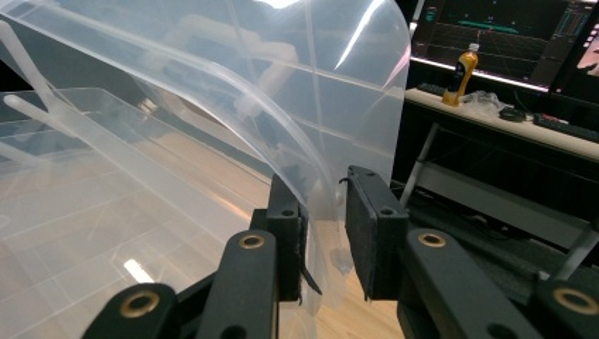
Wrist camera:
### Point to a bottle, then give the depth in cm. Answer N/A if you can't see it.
461,72, 110.5 centimetres

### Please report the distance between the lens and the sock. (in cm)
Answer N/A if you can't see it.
N/A

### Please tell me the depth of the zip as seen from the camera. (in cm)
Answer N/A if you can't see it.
N/A

